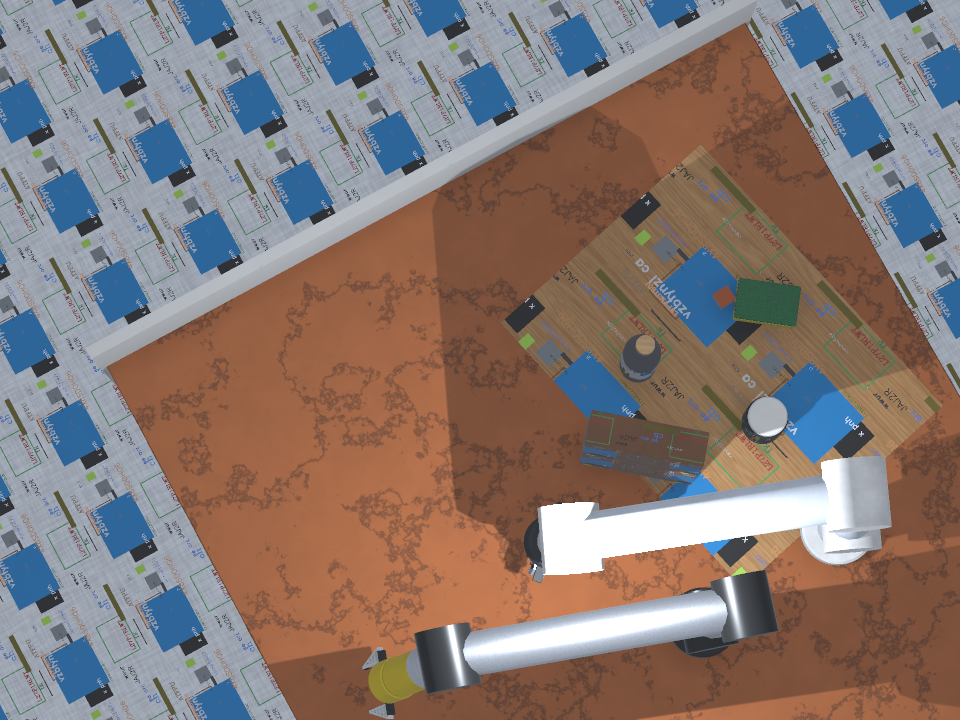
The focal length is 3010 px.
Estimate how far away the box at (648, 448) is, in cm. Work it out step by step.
Physical span ≈ 18.6 cm
Opposite edges: (584, 436), (704, 459)
Span in pixels = √((704 - 584)² + (459 - 436)²) = 122 px
Depth = focal length × physical span / span in pixels = 3010 × 18.6 / 122 = 458.9 cm
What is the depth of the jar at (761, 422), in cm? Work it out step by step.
Physical span ≈ 8.0 cm
Opposite edges: (747, 437), (781, 403)
Span in pixels = √((781 - 747)² + (437 - 403)²) = 48 px
Depth = focal length × physical span / span in pixels = 3010 × 8.0 / 48 = 501.7 cm
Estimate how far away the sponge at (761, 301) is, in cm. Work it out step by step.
Physical span ≈ 10.2 cm
Opposite edges: (736, 298), (798, 307)
Span in pixels = √((798 - 736)² + (307 - 298)²) = 63 px
Depth = focal length × physical span / span in pixels = 3010 × 10.2 / 63 = 487.3 cm
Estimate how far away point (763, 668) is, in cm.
485.1
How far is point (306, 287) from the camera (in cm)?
493.5
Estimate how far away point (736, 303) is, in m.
4.901
